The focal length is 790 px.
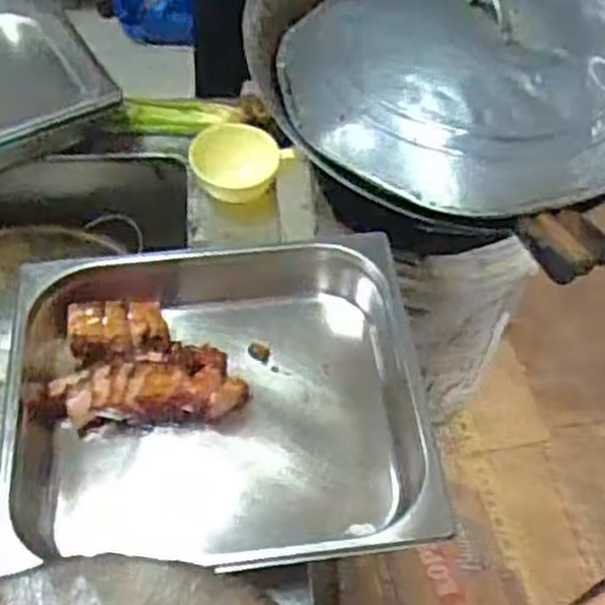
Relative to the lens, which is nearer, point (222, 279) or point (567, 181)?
point (222, 279)

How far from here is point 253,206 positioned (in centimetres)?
88.7

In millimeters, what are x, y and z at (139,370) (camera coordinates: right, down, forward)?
(-145, 62, 708)

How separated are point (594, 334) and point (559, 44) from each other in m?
0.887

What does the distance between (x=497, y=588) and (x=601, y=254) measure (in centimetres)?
72.6

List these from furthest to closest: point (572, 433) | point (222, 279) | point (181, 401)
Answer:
point (572, 433), point (222, 279), point (181, 401)

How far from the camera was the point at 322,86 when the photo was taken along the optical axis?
0.995 metres

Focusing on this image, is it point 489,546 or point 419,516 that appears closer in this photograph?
point 419,516

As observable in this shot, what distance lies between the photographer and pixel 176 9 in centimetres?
231.8

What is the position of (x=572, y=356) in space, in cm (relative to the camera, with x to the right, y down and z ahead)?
(58.4, 11.6, 167.2)

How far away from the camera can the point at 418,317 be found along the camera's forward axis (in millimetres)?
1236

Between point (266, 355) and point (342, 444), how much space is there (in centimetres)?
11.5

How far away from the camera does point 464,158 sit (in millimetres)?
913

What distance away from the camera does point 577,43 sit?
100.2 centimetres

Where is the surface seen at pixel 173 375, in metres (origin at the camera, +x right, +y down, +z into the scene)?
(-0.113, 0.065, 0.697)

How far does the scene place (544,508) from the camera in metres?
1.430

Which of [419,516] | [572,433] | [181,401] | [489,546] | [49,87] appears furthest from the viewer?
[572,433]

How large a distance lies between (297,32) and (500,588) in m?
0.957

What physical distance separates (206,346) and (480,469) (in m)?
0.879

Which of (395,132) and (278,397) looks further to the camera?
(395,132)

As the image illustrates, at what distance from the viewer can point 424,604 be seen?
131.9 centimetres

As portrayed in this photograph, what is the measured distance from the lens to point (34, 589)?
16.65 inches

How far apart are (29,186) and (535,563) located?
3.356 ft
